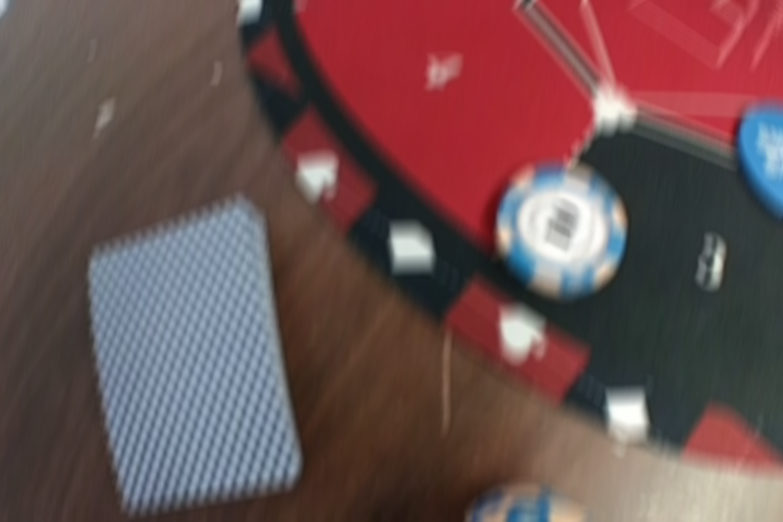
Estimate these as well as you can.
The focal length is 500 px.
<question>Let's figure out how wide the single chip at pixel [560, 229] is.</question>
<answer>4.1 cm</answer>
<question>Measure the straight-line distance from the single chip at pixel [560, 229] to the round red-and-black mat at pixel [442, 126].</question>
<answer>5.4 cm</answer>
